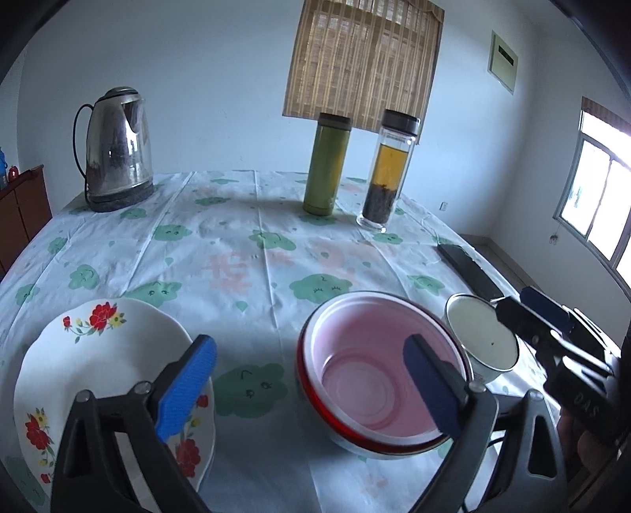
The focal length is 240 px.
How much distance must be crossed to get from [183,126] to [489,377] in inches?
73.47

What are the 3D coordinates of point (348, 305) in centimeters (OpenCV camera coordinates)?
(2.9, 2.6, 17.2)

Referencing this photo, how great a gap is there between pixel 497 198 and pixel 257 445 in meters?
3.401

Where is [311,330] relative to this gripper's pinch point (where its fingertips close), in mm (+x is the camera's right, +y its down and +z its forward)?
(2, 2, 13)

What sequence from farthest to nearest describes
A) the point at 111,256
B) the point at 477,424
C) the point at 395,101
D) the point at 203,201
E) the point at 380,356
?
the point at 395,101, the point at 203,201, the point at 111,256, the point at 380,356, the point at 477,424

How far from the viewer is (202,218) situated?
1.183 ft

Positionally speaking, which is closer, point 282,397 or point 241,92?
point 282,397

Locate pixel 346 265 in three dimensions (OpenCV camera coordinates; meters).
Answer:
(0.051, -0.005, 0.320)

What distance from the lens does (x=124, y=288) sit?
21.5cm

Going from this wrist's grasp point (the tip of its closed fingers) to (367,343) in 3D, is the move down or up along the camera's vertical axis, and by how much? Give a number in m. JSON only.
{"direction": "down", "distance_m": 0.025}

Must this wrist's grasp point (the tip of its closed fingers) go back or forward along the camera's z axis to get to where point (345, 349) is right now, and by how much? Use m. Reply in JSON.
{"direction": "forward", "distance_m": 0.052}

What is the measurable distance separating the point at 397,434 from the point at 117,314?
22.8 cm

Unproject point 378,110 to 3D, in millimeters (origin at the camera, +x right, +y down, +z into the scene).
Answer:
(549, -1249, 1538)

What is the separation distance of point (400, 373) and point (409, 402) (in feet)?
0.087

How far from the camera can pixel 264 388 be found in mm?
170

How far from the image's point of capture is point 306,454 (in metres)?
0.132

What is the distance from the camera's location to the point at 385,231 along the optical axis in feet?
1.426

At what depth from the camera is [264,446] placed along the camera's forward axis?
13.2 centimetres

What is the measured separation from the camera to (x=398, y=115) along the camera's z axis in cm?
30.6

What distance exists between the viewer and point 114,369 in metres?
0.135

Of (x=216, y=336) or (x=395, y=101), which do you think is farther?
(x=395, y=101)

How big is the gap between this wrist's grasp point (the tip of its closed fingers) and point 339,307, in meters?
0.044

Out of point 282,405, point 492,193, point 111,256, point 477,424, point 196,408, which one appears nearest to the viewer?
point 477,424

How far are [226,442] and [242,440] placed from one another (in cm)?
1.1

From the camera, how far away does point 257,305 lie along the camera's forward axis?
0.239 metres

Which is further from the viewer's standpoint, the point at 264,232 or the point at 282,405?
the point at 264,232

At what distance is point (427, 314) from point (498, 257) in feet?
11.050
